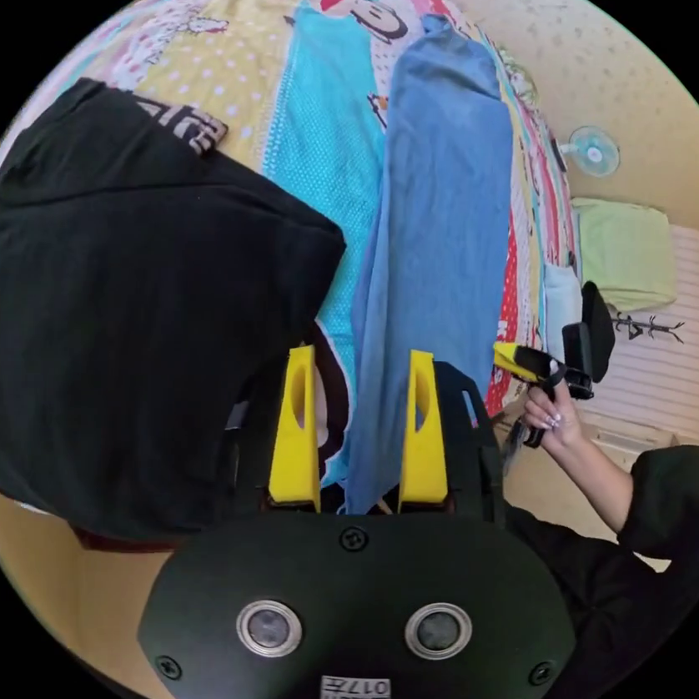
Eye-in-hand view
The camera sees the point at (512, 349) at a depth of 27.4 cm.
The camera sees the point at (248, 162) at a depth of 12.3 cm.
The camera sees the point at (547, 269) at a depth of 53.8 cm.
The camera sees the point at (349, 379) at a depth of 18.7 cm.
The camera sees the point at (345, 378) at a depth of 18.5 cm.
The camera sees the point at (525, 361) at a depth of 25.9 cm.
